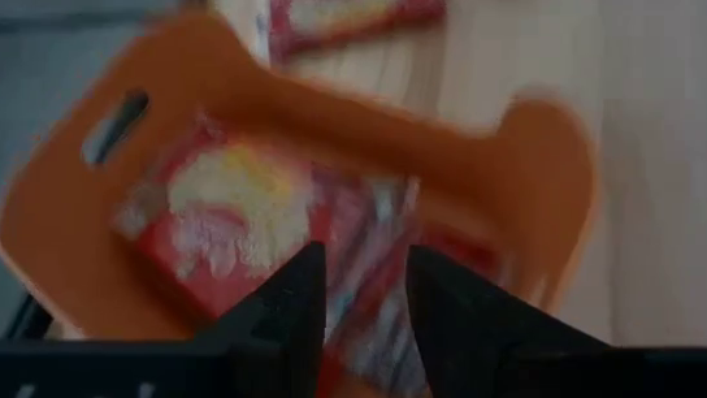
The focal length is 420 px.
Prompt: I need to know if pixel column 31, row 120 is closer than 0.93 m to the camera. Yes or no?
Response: no

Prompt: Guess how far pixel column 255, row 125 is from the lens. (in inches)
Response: 13 in

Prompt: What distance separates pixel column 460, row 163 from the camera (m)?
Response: 0.24 m

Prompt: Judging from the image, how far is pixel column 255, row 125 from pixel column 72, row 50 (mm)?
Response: 2427 mm

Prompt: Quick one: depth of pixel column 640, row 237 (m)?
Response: 0.25 m

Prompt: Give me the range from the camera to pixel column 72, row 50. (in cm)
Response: 214 cm

